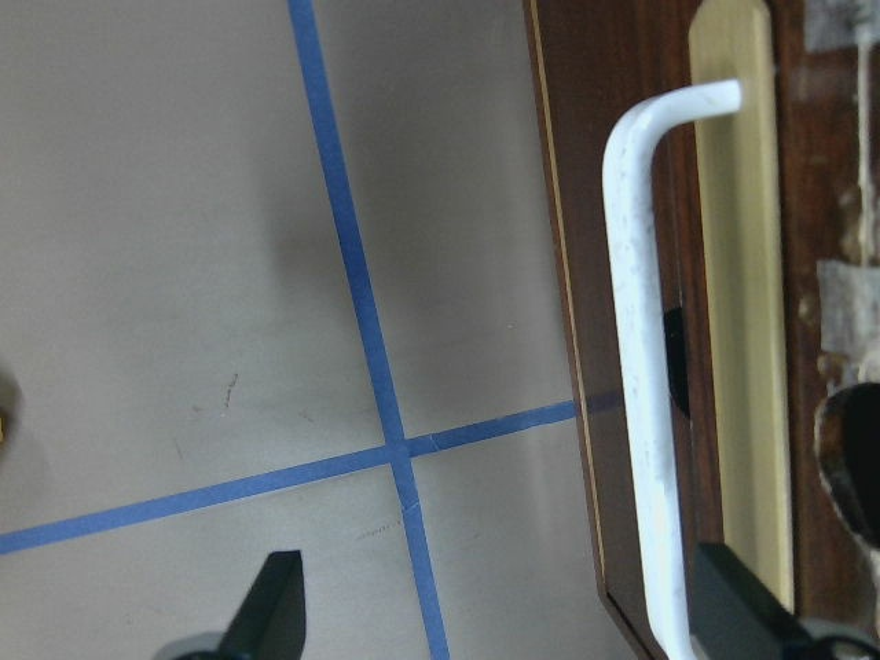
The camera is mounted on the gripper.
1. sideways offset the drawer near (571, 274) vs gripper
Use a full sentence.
The horizontal offset in the image from the tool tip to the drawer near (571, 274) is 1.8 in right.
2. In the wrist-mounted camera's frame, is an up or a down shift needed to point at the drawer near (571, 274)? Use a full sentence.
Judging by the wrist camera, the tool tip reaches alignment with the drawer near (571, 274) by moving up.
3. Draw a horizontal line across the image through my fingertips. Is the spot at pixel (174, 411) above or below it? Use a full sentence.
In the image, the spot at pixel (174, 411) is above the fingertips.
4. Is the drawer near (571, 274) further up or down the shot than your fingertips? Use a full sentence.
The drawer near (571, 274) is further up in the shot.
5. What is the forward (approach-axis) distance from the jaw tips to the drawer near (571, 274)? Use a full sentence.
Along where the gripper points, the separation between its tips and the drawer near (571, 274) is 5.8 in.
